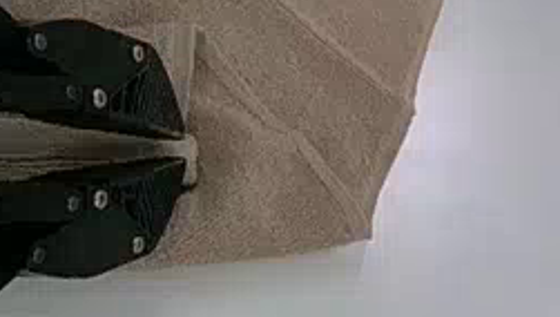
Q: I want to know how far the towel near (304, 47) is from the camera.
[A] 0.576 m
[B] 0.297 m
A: B
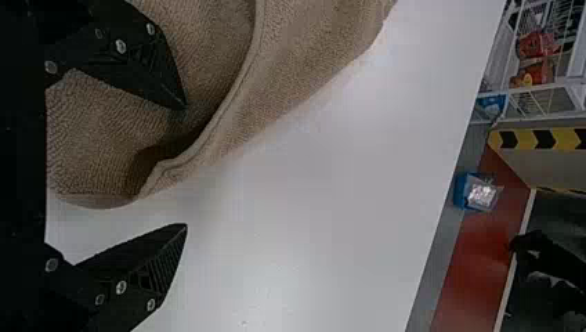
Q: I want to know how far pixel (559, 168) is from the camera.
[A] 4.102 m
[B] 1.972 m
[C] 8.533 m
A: B
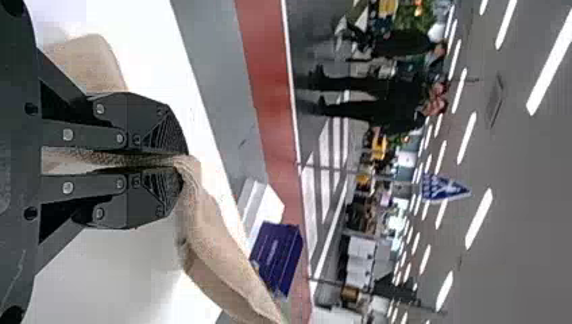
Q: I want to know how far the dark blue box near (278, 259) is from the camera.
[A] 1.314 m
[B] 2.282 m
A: B
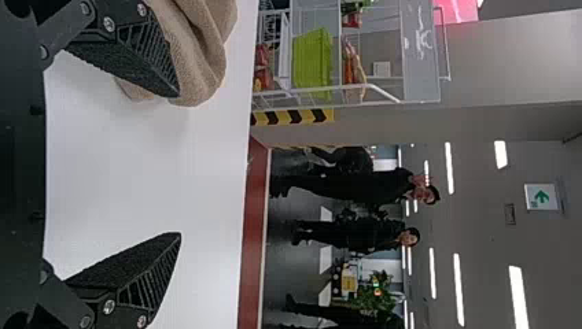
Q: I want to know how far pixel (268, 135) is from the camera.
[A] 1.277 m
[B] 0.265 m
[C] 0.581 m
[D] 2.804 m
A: D
